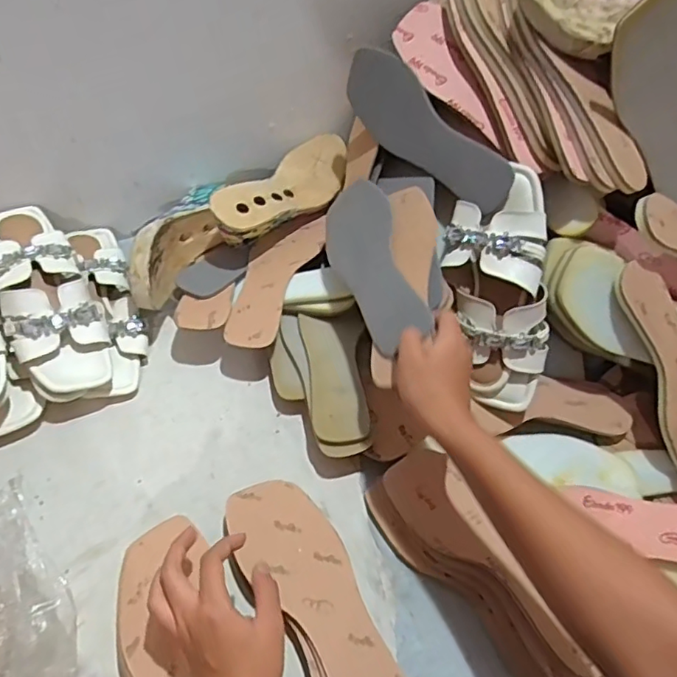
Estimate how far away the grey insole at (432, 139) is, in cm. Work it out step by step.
Edge pixels: (351, 63), (502, 207)
Real size ≈ 22.5 cm
Size in pixels = √((502 - 351)² + (207 - 63)²) = 209 px
Focal length ≈ 560 px
Distance = focal length × real size / size in pixels = 560 × 22.5 / 209 = 60.3 cm
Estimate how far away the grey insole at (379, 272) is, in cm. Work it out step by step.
Edge pixels: (336, 198), (396, 354)
Real size ≈ 17.0 cm
Size in pixels = √((396 - 336)² + (354 - 198)²) = 167 px
Distance = focal length × real size / size in pixels = 560 × 17.0 / 167 = 57.0 cm
